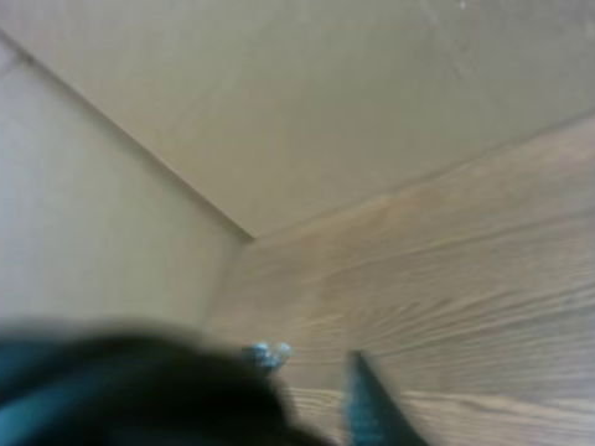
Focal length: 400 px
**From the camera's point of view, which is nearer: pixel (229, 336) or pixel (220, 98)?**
pixel (220, 98)

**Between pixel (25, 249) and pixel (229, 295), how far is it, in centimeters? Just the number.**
43.1

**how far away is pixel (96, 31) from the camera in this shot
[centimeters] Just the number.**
70.5

